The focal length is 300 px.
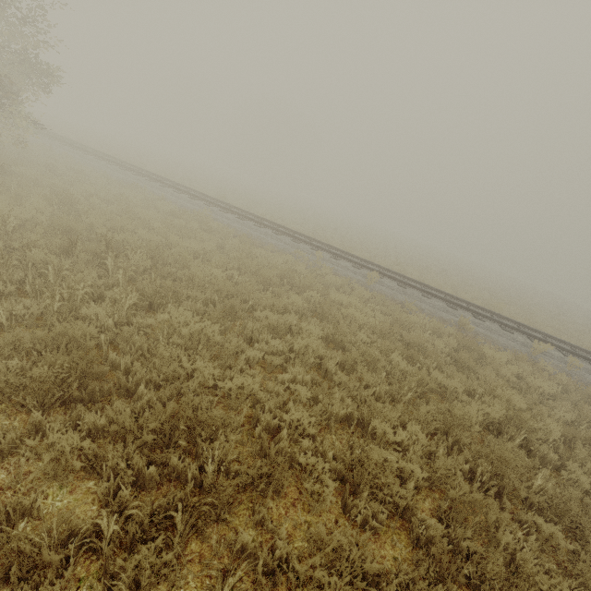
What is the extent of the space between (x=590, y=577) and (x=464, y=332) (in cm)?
817

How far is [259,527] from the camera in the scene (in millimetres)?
3055

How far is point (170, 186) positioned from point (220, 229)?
22.0 ft

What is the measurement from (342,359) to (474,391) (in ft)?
11.4

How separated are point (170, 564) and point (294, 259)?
1004 centimetres

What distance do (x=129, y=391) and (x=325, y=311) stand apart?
568 centimetres

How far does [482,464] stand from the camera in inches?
177

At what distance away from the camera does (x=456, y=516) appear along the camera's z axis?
3.67 m

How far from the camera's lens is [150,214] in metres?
11.4

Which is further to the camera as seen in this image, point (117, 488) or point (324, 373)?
point (324, 373)

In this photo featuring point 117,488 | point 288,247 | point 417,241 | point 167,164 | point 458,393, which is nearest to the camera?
point 117,488

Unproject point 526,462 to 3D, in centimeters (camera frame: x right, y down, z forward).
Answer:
(368, 265, 470)

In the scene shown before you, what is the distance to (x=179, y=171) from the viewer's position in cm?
3153

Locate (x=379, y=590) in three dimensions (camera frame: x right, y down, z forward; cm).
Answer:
(78, 272, 272)

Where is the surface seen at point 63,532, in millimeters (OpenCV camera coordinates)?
(-1989, 2029, 2531)

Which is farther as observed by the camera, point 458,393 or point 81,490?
point 458,393

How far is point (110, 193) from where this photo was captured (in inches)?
493

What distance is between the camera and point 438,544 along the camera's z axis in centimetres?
307

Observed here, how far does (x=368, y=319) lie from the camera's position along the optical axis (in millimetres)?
8602

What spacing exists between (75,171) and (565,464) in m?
19.6

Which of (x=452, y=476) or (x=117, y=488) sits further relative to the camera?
(x=452, y=476)

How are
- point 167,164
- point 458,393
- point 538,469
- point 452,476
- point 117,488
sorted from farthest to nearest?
point 167,164 → point 458,393 → point 538,469 → point 452,476 → point 117,488

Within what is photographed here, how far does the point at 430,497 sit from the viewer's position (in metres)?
4.11
